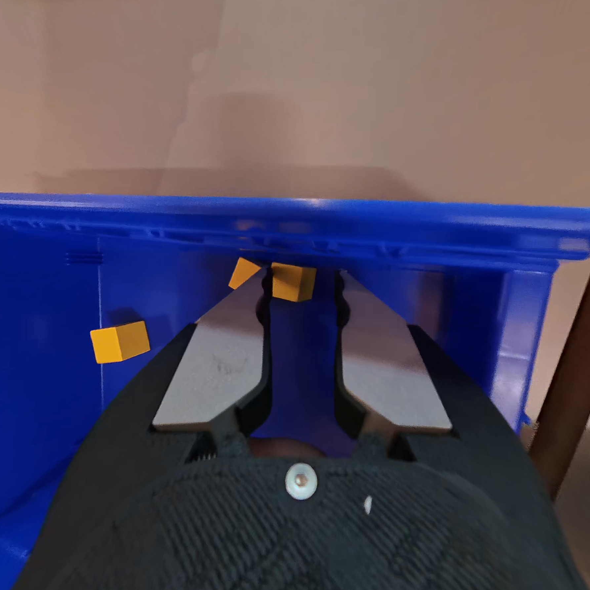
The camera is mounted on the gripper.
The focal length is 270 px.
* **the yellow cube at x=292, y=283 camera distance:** 0.146 meters
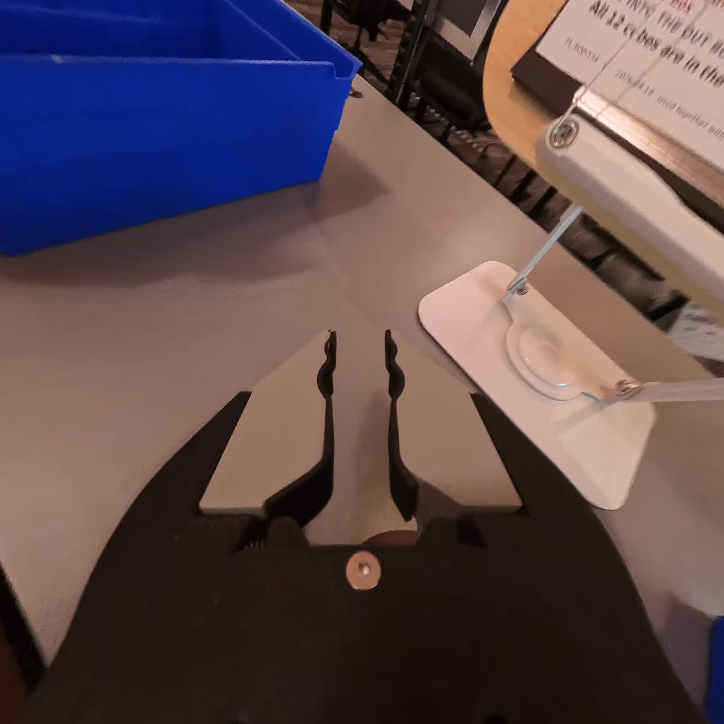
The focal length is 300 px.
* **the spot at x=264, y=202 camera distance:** 0.286 meters
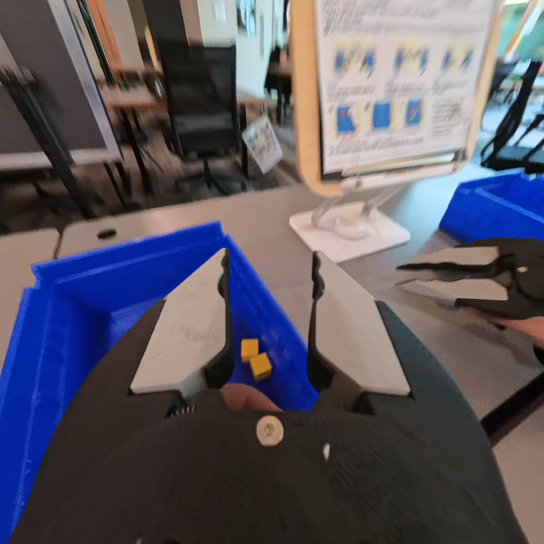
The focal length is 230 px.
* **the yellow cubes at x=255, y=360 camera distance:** 0.262 meters
